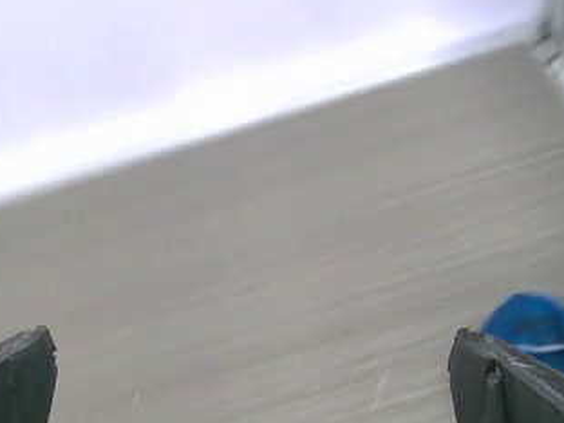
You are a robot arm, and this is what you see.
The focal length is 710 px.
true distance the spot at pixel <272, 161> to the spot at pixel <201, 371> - 21.7 centimeters
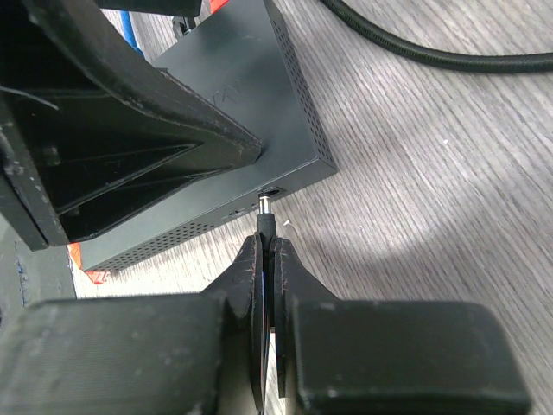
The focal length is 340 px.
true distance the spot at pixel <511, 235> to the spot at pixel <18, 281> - 33.9 centimeters
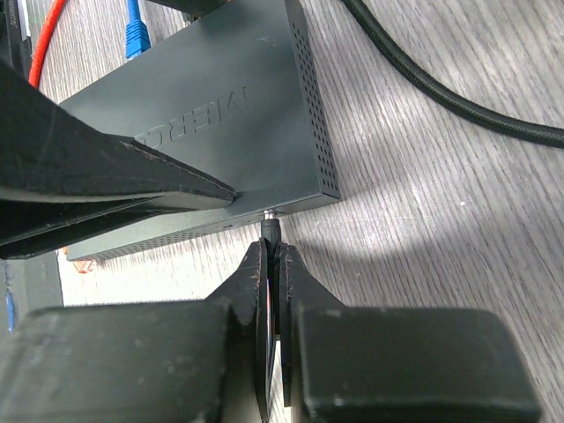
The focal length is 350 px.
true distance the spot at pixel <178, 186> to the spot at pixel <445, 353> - 8.8 centimeters
